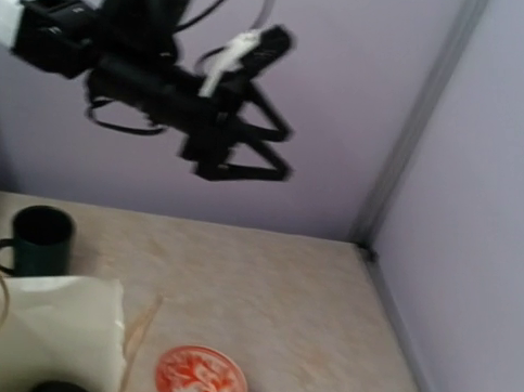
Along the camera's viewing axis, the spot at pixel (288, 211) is 1091 millimetres out.
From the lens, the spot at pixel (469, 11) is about 875 millimetres away.
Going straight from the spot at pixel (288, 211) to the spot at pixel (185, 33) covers 419 millimetres.
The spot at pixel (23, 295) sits 425 millimetres from the camera.
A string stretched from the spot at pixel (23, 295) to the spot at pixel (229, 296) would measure 471 millimetres.
